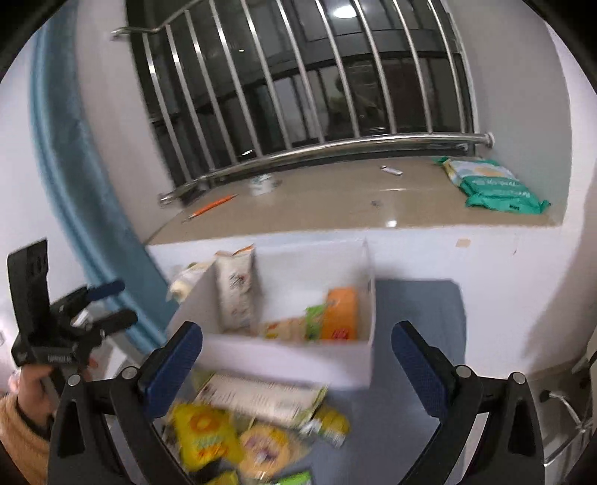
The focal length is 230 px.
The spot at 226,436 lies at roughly 0.221 m from the camera.
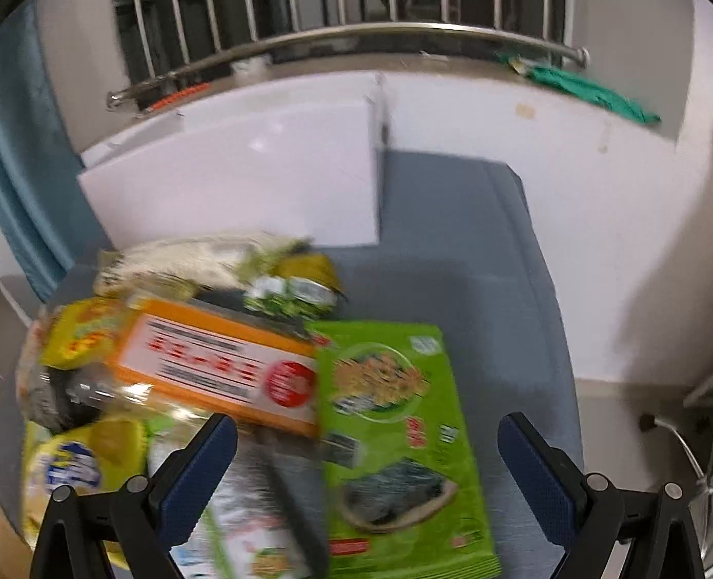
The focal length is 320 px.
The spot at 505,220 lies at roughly 0.276 m from the camera.
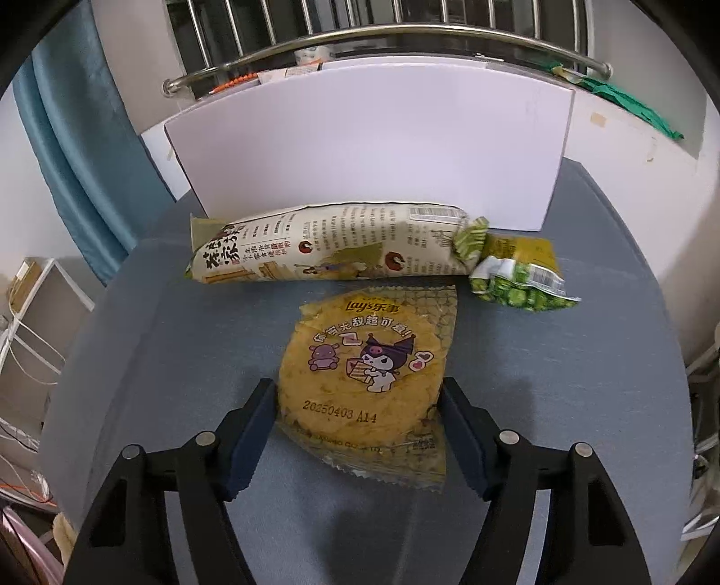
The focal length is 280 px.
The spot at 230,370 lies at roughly 0.145 m from the camera.
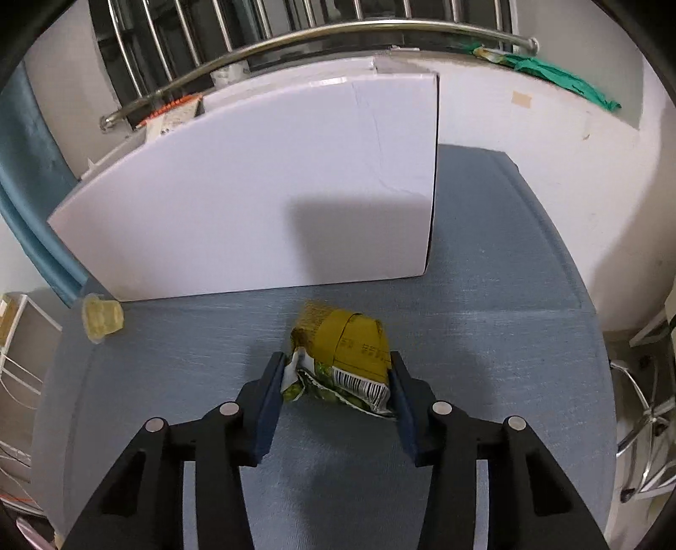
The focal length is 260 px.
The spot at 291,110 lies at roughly 0.074 m from the camera.
